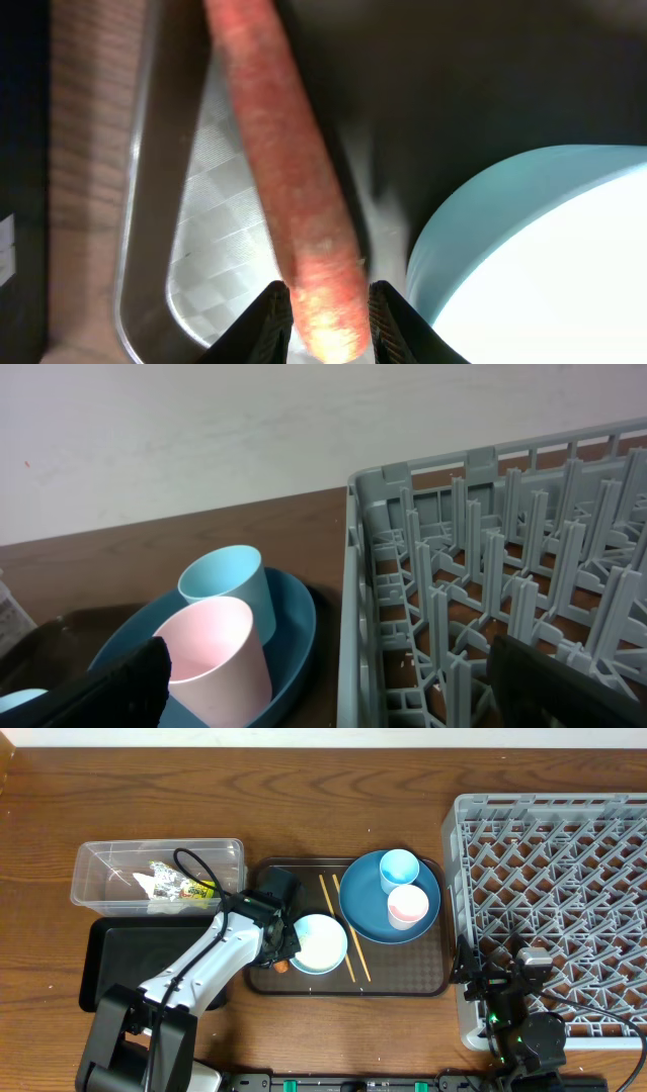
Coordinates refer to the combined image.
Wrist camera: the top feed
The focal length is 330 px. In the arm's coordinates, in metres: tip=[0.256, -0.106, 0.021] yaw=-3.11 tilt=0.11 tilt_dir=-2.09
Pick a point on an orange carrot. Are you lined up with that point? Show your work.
Orange carrot: pixel (294, 172)
Spot straight below the gripper: (323, 297)
Offset right in the picture ~ -0.008 m
Offset up in the picture ~ 0.036 m
Picture right, in the arm's axes = (cos(yaw), sin(yaw)) = (cos(-3.11), sin(-3.11)) = (-1.000, -0.032)
Picture up, in the arm's axes = (-sin(yaw), cos(yaw)) = (0.032, -1.000)
Move = offset right * picture right + offset up * picture up = -0.008 * (-1.000, -0.032) + 0.036 * (0.032, -1.000) = (0.009, -0.036) m
Goal = tip + move = (0.256, -0.106) + (0.009, -0.036) = (0.265, -0.142) m
Length of the move = sqrt(0.009**2 + (-0.036)**2) = 0.037 m
Lined up (within 0.02 m)? 0.037 >= 0.02, so no
